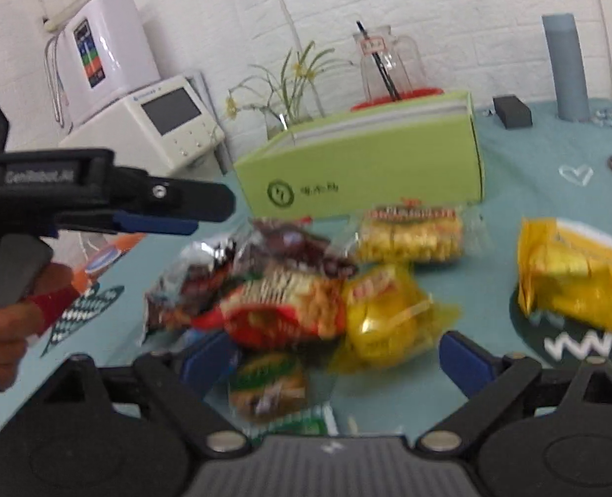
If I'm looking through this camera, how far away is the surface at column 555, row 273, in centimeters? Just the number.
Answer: 17.7
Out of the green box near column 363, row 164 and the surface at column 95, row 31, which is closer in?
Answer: green box near column 363, row 164
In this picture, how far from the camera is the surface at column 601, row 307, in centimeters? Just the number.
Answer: 16.0
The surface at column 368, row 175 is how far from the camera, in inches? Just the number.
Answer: 14.9
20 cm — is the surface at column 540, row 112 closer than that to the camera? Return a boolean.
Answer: False
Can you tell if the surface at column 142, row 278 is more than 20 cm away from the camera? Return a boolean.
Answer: True
